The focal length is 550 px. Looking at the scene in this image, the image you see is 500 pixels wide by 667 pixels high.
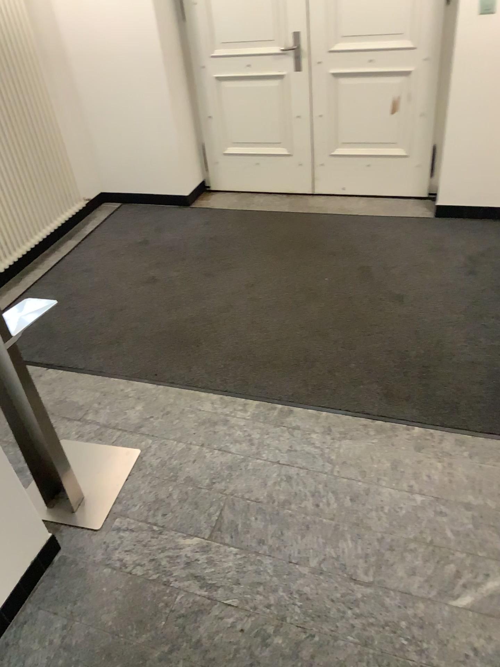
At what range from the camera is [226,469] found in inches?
90.9

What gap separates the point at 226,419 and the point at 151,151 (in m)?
2.59

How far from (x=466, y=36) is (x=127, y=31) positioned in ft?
7.22

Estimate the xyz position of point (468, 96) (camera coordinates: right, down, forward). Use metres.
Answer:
(1.33, -1.39, 3.35)

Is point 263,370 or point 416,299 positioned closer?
point 263,370

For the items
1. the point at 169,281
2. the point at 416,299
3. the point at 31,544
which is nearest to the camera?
the point at 31,544

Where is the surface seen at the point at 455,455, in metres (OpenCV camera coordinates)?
(0.83, 0.52, 2.22)

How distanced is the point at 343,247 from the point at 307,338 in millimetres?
997

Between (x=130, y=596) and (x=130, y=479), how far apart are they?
1.67 feet

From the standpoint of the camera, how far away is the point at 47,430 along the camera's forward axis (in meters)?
2.12

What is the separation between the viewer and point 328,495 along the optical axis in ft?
7.07

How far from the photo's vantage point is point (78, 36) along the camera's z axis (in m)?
3.92

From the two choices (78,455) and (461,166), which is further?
(461,166)

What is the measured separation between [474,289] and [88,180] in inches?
120

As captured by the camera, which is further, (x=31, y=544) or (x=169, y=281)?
(x=169, y=281)

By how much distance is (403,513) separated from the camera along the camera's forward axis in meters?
2.05

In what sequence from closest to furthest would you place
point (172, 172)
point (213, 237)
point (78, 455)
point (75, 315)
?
point (78, 455) → point (75, 315) → point (213, 237) → point (172, 172)

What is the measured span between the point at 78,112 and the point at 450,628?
4021 millimetres

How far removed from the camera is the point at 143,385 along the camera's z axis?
277cm

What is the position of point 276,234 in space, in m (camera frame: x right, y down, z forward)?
(0.19, -0.65, 3.93)

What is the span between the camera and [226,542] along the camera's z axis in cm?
203

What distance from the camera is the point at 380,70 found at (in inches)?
145

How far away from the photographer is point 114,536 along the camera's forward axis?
209 cm
